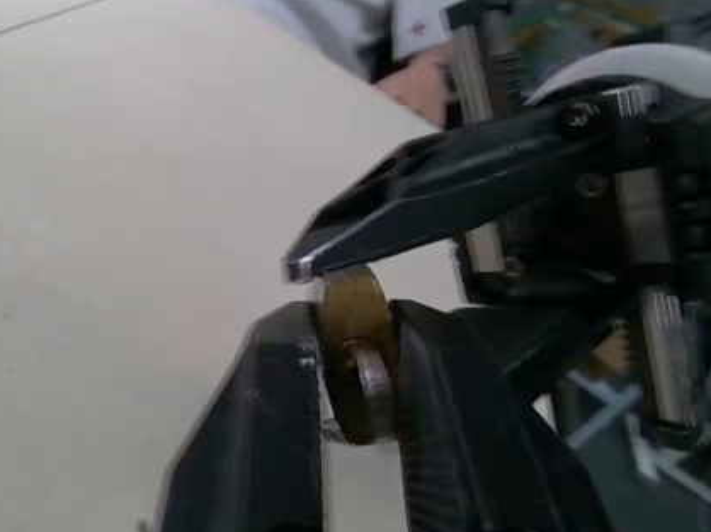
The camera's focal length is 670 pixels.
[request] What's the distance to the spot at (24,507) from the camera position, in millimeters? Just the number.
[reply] 177
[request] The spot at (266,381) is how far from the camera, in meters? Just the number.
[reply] 0.074
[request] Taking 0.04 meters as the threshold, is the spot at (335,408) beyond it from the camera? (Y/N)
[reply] Y
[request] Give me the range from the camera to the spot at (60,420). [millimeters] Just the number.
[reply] 203
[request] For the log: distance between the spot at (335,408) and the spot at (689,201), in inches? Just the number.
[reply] 3.1
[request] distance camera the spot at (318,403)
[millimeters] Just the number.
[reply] 72
